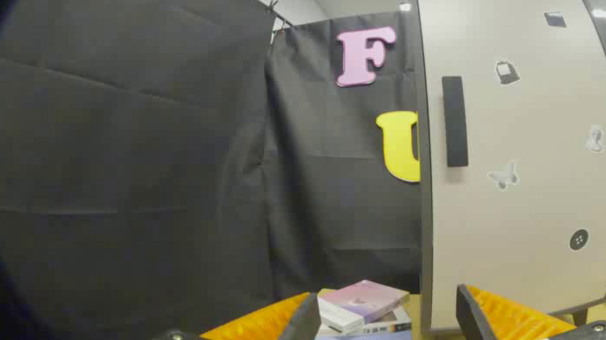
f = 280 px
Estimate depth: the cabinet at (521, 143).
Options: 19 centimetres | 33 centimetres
33 centimetres
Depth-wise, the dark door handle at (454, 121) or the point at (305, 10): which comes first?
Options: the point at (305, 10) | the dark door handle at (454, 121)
the dark door handle at (454, 121)
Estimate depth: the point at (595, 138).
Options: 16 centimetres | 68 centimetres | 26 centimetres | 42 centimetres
26 centimetres
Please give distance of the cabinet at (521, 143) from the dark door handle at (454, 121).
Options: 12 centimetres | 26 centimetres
12 centimetres
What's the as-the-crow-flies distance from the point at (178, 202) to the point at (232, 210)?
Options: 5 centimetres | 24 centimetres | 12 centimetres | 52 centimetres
24 centimetres
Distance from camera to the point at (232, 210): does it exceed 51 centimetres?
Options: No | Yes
Yes
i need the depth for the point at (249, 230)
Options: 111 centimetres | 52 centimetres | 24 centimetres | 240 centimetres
111 centimetres
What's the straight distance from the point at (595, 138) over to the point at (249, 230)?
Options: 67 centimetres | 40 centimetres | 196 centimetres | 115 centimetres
115 centimetres
